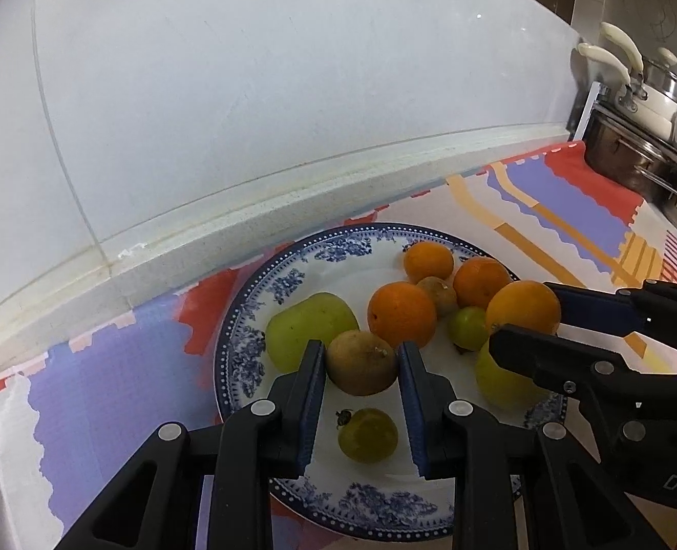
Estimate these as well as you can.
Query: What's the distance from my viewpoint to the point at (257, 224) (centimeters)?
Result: It's roughly 21.6 cm from the lens.
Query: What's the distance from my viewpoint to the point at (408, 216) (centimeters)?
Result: It's roughly 26.9 cm from the lens.
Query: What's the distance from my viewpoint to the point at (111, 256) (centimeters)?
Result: It's roughly 17.2 cm from the lens.
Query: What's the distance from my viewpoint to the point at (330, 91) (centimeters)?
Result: It's roughly 19.2 cm from the lens.
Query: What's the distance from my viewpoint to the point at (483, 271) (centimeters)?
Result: It's roughly 18.7 cm from the lens.
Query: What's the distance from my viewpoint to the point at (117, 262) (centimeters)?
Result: It's roughly 17.4 cm from the lens.
